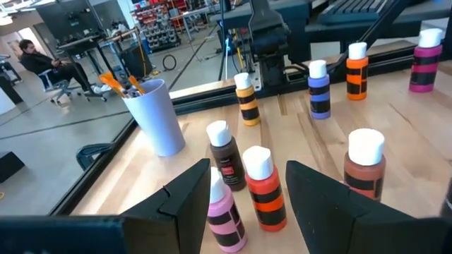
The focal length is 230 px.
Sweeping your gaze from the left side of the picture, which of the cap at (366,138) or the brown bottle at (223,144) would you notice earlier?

the brown bottle

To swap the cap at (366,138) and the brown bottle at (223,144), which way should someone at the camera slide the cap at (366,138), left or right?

left

